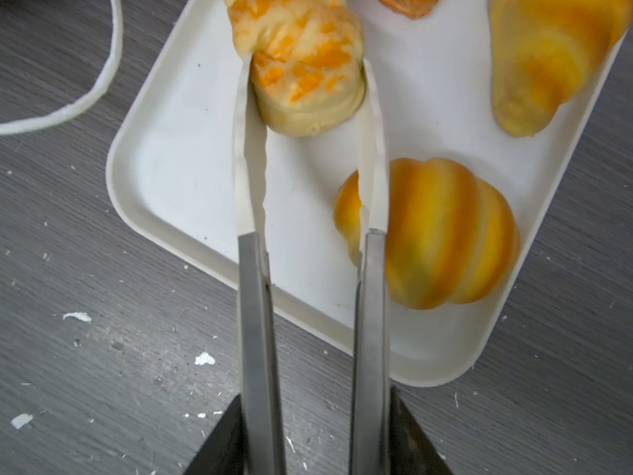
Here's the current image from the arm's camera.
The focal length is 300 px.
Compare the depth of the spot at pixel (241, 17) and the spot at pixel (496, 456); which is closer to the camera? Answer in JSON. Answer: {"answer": "spot at pixel (241, 17)"}
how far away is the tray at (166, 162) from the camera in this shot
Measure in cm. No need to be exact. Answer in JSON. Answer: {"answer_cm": 17}
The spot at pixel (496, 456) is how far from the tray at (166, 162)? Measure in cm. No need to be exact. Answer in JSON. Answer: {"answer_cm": 24}
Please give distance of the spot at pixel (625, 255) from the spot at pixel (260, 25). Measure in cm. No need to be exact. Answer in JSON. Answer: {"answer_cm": 23}
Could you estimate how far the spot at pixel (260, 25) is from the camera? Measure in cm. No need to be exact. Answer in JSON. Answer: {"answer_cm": 13}
